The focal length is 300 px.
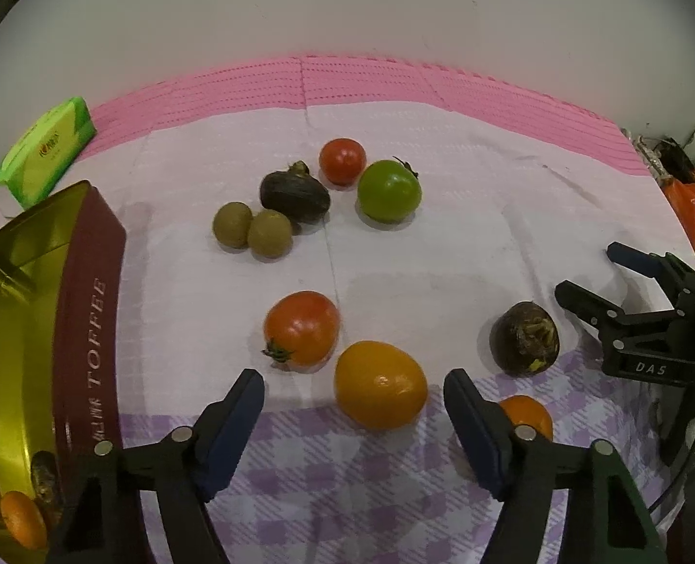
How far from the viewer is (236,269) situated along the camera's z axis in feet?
0.51

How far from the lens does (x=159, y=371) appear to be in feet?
0.41

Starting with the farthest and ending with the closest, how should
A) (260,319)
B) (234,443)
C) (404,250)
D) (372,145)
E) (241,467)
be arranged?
1. (372,145)
2. (404,250)
3. (260,319)
4. (241,467)
5. (234,443)

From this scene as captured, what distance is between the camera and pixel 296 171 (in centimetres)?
15.4

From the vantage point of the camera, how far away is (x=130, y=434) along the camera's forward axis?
10.7 cm

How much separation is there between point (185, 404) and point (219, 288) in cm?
6.4

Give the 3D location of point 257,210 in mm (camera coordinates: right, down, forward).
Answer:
(-56, -45, 177)

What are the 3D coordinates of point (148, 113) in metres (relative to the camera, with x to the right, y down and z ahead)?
(-0.225, -0.193, 0.240)

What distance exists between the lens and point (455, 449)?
120 mm

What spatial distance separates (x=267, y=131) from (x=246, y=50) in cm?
19.1

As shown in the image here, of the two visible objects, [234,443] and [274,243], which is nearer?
[234,443]

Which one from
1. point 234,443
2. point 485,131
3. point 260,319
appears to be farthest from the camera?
point 485,131

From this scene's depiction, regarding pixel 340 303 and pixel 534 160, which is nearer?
pixel 340 303

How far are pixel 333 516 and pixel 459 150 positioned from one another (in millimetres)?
268

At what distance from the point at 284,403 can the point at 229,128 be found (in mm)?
224

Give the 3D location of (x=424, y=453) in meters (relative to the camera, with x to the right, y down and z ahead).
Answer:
(0.036, 0.080, 0.119)

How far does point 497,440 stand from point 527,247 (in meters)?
0.16

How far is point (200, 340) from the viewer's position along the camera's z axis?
136 mm

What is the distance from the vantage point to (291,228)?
15.5 cm

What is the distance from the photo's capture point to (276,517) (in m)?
0.10

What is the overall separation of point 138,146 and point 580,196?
16.72 inches

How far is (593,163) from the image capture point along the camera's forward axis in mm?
277

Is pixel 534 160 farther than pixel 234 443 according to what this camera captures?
Yes
